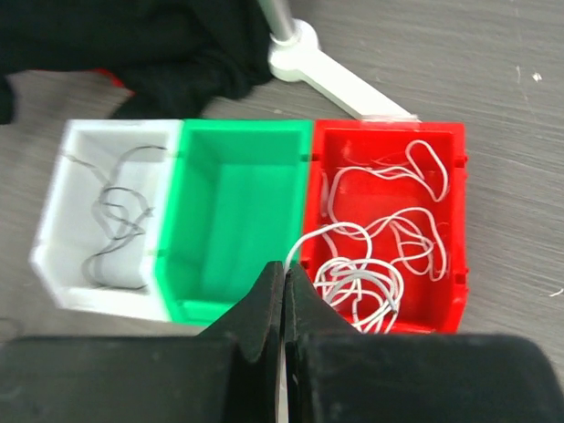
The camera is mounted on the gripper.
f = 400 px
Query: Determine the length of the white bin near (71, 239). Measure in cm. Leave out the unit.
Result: 18.1
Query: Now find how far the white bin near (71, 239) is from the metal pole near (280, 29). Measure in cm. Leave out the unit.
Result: 28.5
